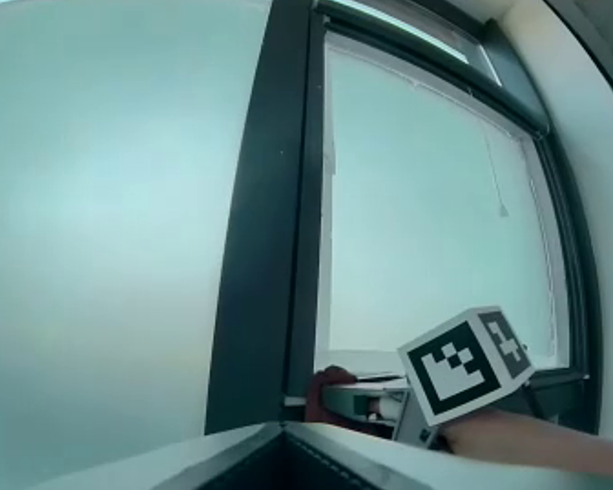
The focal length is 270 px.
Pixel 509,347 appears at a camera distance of 175 millimeters.
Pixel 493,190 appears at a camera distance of 682 millimeters.
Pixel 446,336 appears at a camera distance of 184 millimeters.
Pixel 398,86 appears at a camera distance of 682 millimeters.
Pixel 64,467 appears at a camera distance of 213 millimeters.
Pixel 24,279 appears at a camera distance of 278 millimeters.
